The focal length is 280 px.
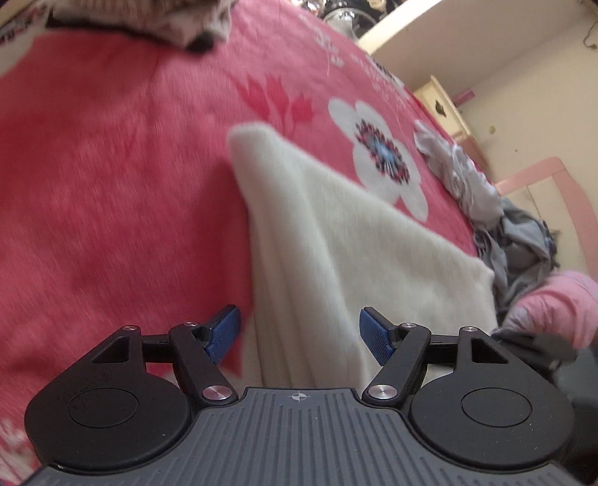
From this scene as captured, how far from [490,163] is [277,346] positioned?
5.747ft

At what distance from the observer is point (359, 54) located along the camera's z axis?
0.553 m

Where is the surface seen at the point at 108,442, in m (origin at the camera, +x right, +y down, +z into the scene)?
(-0.040, 0.041, 0.037)

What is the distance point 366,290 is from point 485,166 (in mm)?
1644

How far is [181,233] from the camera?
0.495 feet

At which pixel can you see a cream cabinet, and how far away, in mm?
(444, 108), 1267 mm

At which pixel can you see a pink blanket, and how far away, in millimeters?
(111, 186), 130 millimeters

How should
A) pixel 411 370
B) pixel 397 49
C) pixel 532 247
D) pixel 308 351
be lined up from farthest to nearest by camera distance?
pixel 397 49
pixel 532 247
pixel 308 351
pixel 411 370

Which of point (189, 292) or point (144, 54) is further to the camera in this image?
point (144, 54)

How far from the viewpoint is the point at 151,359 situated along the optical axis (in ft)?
0.273

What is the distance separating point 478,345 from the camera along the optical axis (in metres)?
0.077

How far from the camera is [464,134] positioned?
1.171 meters

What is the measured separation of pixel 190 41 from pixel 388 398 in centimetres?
30.6

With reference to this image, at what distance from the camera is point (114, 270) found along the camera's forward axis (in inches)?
4.66

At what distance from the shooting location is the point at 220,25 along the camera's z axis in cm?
22.6

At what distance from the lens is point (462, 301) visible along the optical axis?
1.002 feet

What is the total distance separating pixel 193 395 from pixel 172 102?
20.2 centimetres

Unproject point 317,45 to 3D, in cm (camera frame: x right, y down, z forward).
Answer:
(3.0, -36.9, 41.9)

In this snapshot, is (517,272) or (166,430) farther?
(517,272)
